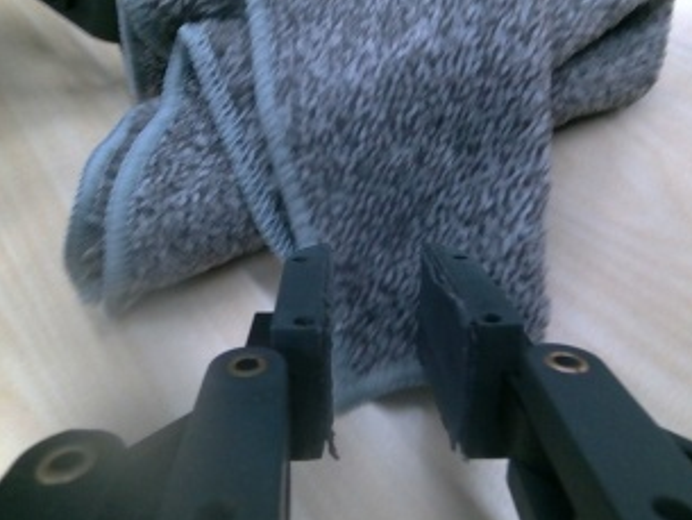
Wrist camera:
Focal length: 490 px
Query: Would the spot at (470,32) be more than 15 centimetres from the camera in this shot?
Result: Nope.
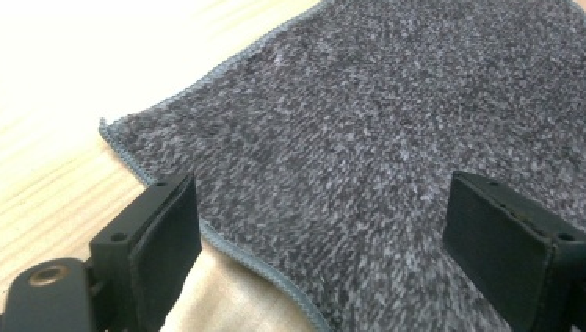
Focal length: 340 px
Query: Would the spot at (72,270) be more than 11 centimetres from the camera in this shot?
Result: Nope.
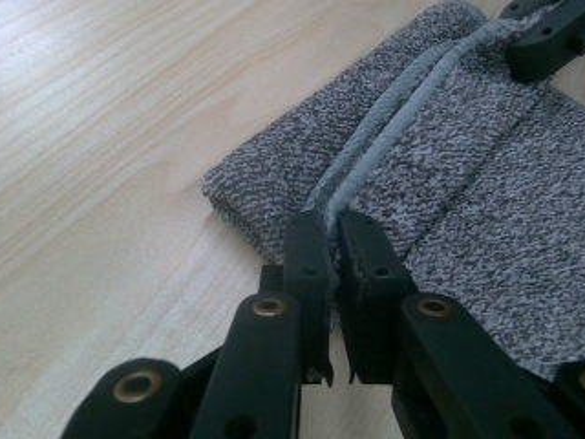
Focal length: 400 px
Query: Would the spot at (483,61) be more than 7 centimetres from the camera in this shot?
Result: Yep.
